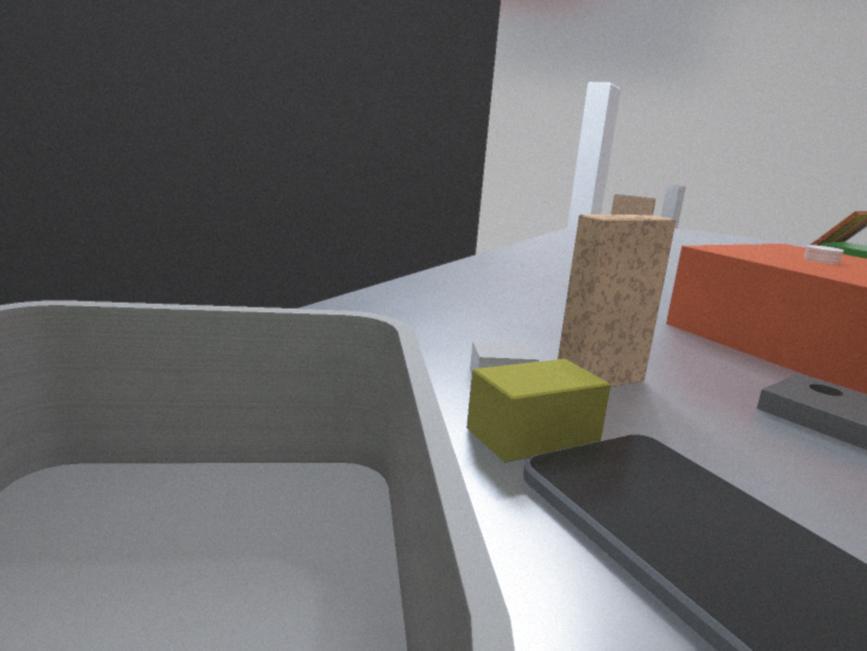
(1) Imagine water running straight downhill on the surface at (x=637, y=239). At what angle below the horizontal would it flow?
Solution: 90°.
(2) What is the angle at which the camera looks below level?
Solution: 17°.
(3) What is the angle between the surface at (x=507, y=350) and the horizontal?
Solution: 0°.
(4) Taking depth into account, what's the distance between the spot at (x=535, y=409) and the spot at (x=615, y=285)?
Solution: 11 cm.
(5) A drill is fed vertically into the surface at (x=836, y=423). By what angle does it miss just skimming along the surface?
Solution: 0°.
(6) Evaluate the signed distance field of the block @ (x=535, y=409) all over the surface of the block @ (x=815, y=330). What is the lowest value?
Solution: 21 cm.
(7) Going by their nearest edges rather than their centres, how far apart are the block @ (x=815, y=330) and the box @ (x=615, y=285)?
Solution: 12 cm.
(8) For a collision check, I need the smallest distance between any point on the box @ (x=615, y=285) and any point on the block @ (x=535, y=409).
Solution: 3 cm.
